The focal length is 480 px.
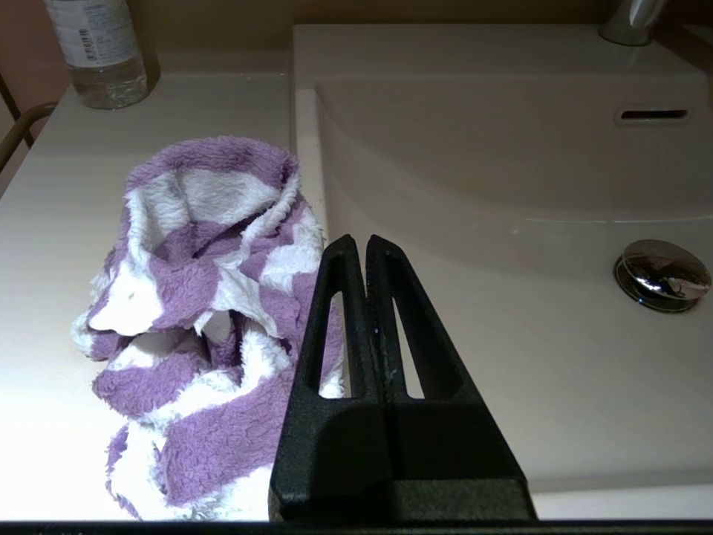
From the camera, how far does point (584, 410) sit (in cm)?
30.6

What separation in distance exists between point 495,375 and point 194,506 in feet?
0.717

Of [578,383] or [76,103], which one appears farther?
[76,103]

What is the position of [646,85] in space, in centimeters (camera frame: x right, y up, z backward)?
(25.1, 15.9, -43.9)

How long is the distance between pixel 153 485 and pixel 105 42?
1.406 ft

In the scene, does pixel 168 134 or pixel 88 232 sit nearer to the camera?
pixel 88 232

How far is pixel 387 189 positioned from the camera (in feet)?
1.475

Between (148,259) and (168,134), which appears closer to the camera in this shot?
(148,259)

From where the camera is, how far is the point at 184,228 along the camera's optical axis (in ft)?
0.725

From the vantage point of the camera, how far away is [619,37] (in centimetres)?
48.3

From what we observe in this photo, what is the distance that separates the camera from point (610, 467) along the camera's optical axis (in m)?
0.280

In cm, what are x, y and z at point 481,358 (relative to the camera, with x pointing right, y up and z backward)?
(8.3, -6.1, -32.8)

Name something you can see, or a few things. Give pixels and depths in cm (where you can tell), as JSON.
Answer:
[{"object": "drain plug", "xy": [662, 274], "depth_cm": 38.5}, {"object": "sink basin", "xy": [548, 186], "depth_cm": 45.3}, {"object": "clear bottle", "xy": [99, 52]}]

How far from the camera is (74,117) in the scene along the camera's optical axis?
0.457 m

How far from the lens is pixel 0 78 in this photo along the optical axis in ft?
1.813

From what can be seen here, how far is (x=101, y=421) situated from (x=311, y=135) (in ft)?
0.691

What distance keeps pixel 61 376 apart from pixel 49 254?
0.107 metres

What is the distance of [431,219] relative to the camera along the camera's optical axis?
1.421 ft
